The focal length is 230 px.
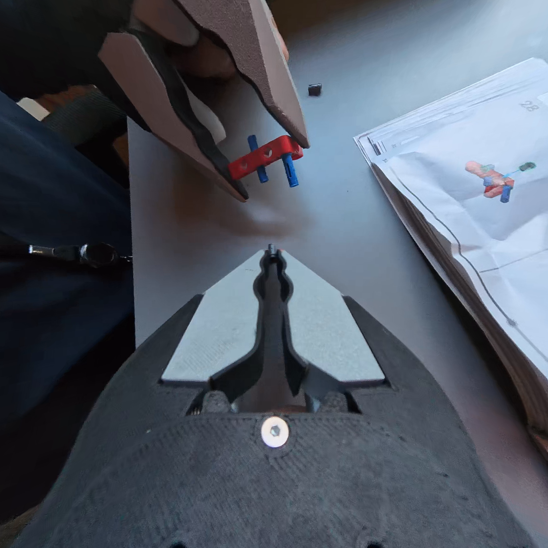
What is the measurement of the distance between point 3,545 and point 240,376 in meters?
1.496

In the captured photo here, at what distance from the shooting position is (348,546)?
36 millimetres

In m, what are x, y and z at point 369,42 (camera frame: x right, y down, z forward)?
(0.075, -0.183, 0.181)

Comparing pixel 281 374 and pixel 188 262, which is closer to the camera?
pixel 281 374

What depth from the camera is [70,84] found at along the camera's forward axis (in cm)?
27.2

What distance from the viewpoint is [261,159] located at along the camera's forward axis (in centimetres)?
12.0

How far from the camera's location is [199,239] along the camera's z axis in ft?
0.557

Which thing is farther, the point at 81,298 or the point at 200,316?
the point at 81,298

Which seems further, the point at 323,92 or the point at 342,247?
the point at 323,92

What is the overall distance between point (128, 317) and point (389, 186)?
0.267 meters

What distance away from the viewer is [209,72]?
6.56 inches

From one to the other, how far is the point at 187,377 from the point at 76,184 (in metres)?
0.275

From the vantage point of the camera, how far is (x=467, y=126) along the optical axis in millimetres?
147

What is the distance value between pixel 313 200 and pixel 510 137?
0.396 feet

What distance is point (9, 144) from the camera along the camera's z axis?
0.637ft

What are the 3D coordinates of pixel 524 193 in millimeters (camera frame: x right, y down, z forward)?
(138, -44, 126)

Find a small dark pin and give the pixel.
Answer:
(271, 247)

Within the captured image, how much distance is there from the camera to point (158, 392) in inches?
2.41
